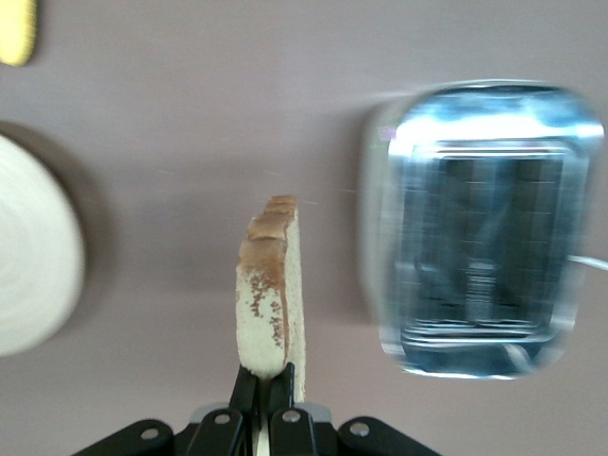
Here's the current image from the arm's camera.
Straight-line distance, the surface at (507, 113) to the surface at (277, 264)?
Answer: 24.3 cm
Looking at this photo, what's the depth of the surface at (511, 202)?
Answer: 33.8 cm
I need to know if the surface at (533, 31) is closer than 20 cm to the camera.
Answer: no
